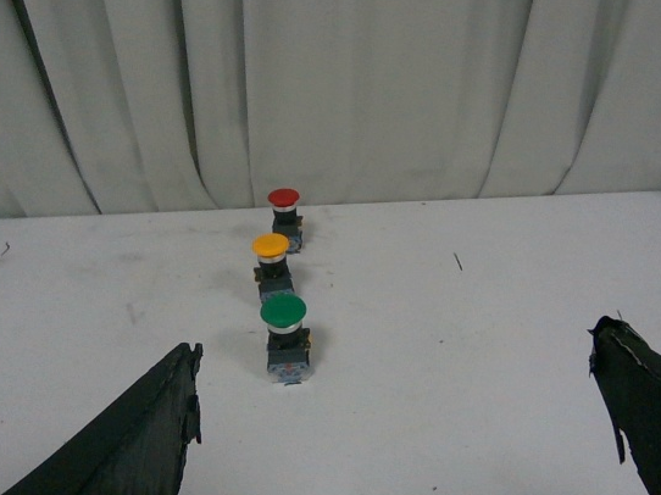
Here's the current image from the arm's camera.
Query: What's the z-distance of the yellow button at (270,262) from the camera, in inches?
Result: 19.3in from the camera.
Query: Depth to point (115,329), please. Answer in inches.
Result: That's 20.0in.
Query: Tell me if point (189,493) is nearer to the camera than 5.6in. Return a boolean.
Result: false
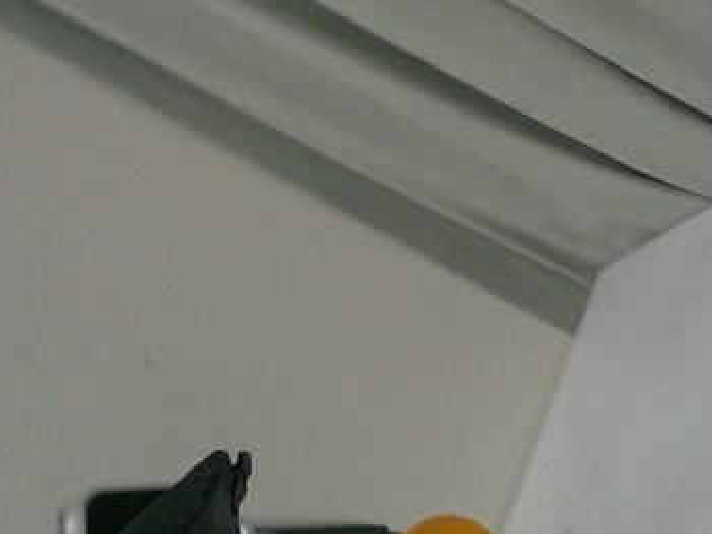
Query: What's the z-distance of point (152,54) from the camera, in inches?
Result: 34.5in from the camera.
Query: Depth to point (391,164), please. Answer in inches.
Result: That's 35.5in.
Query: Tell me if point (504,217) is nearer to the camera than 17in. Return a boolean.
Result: false
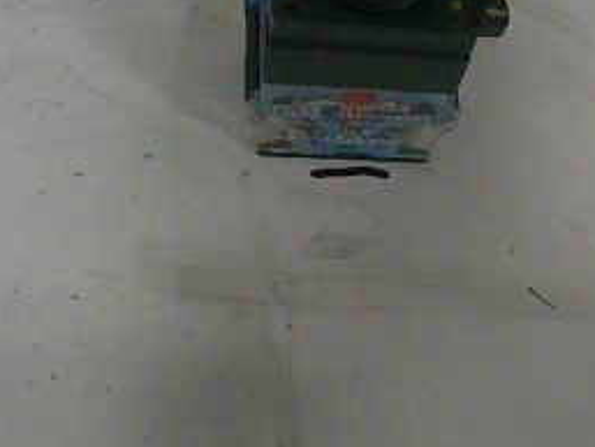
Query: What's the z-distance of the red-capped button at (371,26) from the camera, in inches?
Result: 5.5in from the camera.
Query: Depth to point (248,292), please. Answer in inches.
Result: That's 6.5in.
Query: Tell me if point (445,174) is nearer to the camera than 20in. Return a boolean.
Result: true
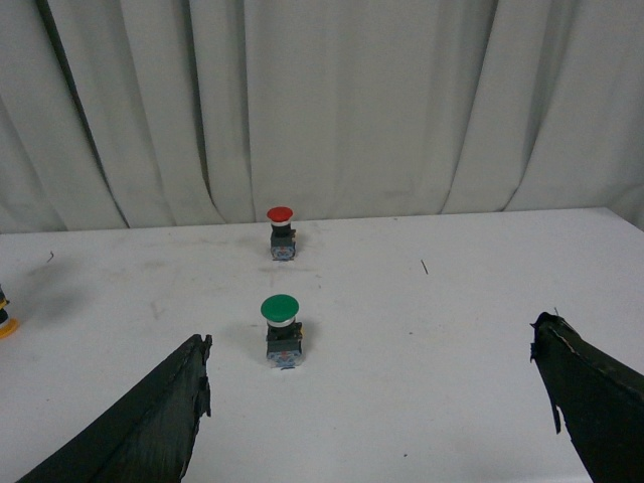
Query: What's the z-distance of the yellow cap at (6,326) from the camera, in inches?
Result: 19.2in from the camera.
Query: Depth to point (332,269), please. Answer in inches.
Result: That's 23.2in.
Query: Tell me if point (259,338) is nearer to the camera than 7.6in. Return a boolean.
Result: false
